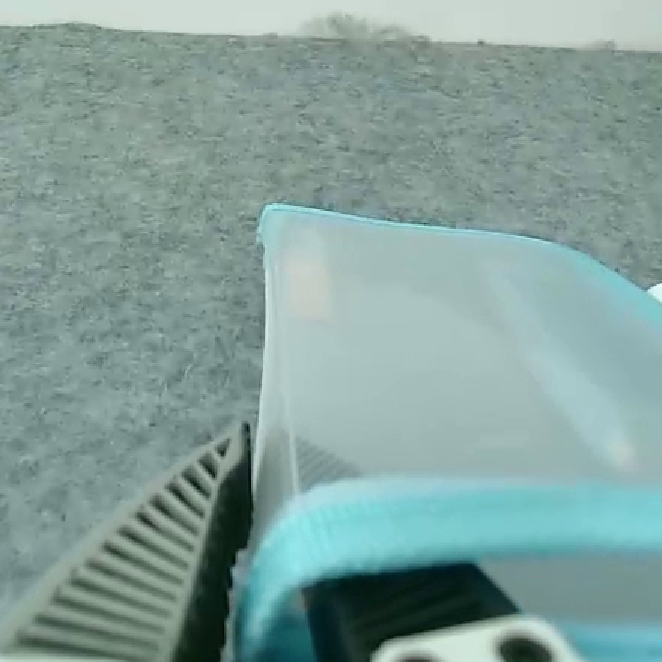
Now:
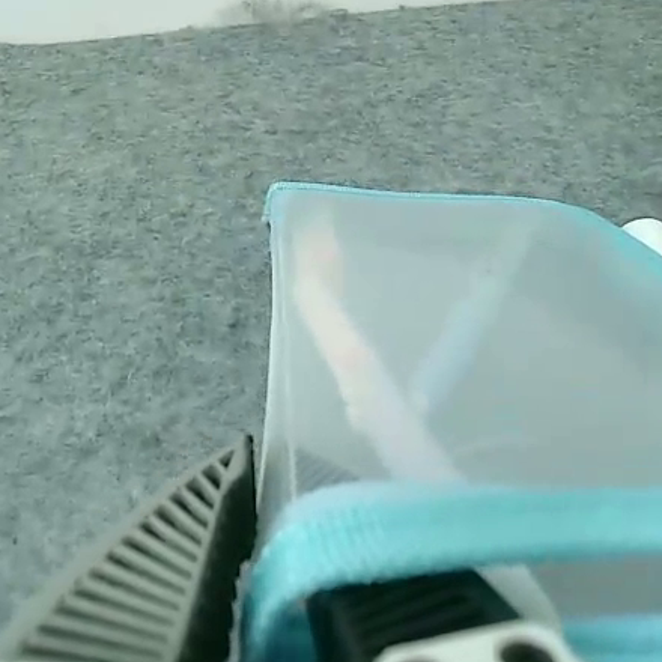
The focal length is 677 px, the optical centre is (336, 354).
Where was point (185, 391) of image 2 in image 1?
[240, 394]
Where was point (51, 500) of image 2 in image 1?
[101, 482]
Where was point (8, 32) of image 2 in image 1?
[95, 13]
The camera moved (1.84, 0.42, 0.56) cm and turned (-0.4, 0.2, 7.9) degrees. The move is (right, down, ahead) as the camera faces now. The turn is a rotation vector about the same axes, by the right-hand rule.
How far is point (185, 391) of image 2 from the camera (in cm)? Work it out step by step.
In image 1: (240, 394)
Lens distortion: small
Corrected for the turn = (240, 394) rotated by (0.4, -0.2, -7.9) degrees = (244, 402)
Parallax in x = 244 - 185 = 59 px
Pixels from centre = 244 - 336 = -92 px
Depth = (focal length * move right - pixels from centre * move ahead) / parallax = (677 * 1.84 - (-92) * 0.56) / 59 = (1245.68 - (-51.52)) / 59 = 1297.2 / 59 = 22.0 cm
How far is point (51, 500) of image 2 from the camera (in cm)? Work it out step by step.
In image 1: (101, 482)
Lens distortion: small
Corrected for the turn = (101, 482) rotated by (0.4, -0.2, -7.9) degrees = (118, 508)
Parallax in x = 118 - 51 = 67 px
Pixels from centre = 118 - 336 = -218 px
Depth = (focal length * move right - pixels from centre * move ahead) / parallax = (677 * 1.84 - (-218) * 0.56) / 67 = (1245.68 - (-122.08)) / 67 = 1367.76 / 67 = 20.4 cm
